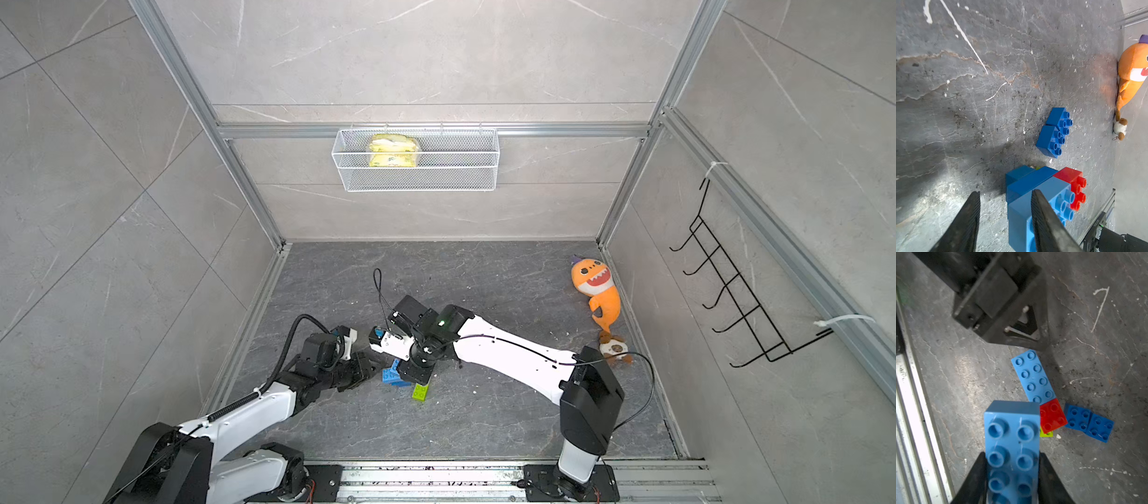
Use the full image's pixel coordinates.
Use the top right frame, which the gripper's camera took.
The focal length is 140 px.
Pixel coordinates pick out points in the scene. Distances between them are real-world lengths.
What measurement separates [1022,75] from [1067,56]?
0.423 ft

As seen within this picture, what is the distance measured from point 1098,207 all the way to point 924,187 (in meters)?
0.55

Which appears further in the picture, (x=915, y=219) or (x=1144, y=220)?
(x=1144, y=220)

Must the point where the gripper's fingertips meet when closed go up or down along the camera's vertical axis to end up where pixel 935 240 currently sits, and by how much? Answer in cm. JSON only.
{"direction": "down", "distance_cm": 3.5}

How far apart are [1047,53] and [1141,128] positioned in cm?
65.1

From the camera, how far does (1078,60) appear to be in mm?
285

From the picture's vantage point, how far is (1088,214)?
413 millimetres

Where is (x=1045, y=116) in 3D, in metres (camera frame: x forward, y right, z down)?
(0.210, 0.033, -0.013)

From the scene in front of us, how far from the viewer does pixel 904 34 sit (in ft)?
0.25

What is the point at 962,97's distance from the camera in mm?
110

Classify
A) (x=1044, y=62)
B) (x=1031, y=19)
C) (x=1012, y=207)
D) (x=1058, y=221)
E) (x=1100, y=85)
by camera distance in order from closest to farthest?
(x=1058, y=221)
(x=1012, y=207)
(x=1031, y=19)
(x=1044, y=62)
(x=1100, y=85)

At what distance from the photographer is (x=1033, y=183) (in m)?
0.14

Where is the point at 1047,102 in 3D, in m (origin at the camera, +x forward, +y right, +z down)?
(0.210, 0.035, -0.032)

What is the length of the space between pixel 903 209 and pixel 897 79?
0.08 metres

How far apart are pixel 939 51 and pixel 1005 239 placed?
18.9cm

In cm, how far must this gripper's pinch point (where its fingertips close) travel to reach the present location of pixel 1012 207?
1.1

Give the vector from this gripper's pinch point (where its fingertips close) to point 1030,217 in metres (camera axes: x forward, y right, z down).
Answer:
(0.000, 0.016, 0.010)

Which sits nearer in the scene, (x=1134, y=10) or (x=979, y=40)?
(x=979, y=40)

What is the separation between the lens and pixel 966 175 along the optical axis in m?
0.12

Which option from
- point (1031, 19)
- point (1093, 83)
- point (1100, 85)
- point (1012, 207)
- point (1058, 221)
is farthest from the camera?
point (1100, 85)

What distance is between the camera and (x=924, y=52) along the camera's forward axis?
87mm

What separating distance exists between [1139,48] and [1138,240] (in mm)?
529

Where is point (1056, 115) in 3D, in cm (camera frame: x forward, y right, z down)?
(21.0, 4.8, -1.5)

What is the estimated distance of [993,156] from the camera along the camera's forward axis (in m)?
0.14

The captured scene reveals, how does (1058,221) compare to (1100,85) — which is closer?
(1058,221)

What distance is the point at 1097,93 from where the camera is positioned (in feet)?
1.31

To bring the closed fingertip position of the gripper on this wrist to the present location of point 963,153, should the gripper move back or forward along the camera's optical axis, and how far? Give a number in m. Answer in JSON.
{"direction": "forward", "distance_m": 0.019}
